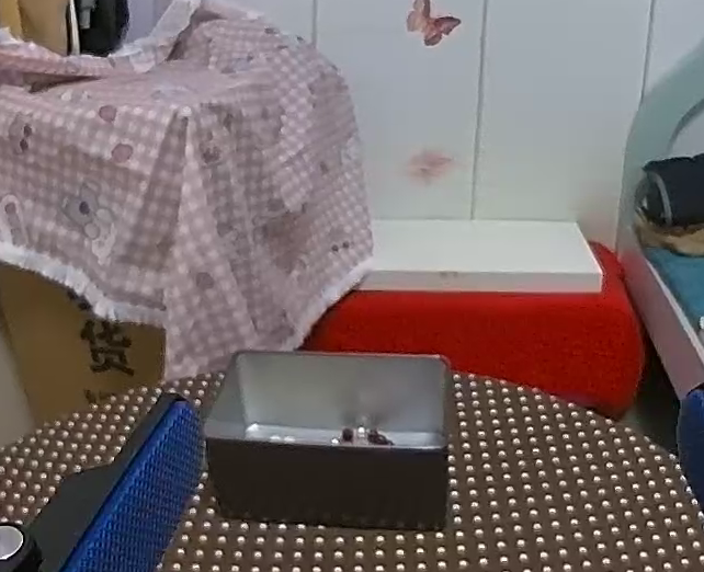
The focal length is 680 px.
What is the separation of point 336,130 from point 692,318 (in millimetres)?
820

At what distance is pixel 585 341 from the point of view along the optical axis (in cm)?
139.7

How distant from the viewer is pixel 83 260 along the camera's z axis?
97.5cm

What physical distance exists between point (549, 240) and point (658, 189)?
293 mm

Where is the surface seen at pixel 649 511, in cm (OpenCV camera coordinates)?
(18.5, 14.8, 38.8)

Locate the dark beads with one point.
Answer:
[366,435]

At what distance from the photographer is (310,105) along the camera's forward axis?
130.8 cm

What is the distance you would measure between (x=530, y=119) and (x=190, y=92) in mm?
899

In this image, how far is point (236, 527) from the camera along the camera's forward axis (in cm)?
40.1

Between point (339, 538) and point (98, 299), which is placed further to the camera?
point (98, 299)

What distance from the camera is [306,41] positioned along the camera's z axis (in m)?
1.550

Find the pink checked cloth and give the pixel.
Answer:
(160, 178)

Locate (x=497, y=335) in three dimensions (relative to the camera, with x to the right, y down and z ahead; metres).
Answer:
(0.305, 0.107, 1.411)

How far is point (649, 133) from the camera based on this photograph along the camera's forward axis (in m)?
1.505

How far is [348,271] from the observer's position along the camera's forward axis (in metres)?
1.429

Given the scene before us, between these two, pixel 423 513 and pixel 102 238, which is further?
pixel 102 238

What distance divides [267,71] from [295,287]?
411 mm

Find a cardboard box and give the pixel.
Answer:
(83, 342)

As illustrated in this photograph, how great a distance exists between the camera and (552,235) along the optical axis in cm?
159.0

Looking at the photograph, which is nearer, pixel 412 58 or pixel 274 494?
pixel 274 494
